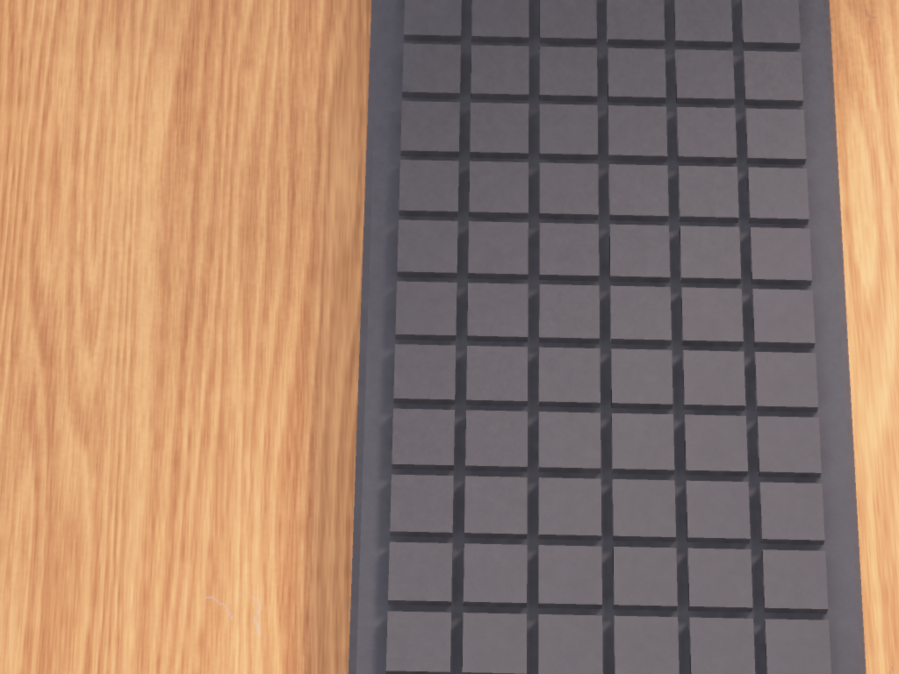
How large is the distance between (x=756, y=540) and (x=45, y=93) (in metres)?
0.240

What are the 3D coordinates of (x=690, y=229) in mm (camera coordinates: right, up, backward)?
(65, 29, -787)

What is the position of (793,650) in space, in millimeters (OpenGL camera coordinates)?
(86, -79, -730)

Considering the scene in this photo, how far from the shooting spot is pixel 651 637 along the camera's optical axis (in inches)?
28.79

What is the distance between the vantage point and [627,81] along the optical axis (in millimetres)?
809

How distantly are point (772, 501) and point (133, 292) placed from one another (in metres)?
0.183

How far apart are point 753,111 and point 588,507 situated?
0.130 m

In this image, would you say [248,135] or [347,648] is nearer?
[347,648]

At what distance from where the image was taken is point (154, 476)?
2.522 ft

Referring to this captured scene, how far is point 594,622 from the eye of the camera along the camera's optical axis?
733mm

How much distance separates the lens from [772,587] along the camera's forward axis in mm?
738

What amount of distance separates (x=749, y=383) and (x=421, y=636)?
0.113m

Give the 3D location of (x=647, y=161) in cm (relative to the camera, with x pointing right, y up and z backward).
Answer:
(5.4, 4.8, -80.1)

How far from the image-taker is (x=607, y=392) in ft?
2.516

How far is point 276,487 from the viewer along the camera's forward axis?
0.768 metres

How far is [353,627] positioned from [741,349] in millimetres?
129

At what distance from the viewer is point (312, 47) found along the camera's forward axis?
2.734ft

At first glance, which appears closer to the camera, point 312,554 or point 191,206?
point 312,554

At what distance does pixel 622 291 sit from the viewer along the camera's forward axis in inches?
30.62

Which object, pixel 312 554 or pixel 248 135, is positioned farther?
pixel 248 135
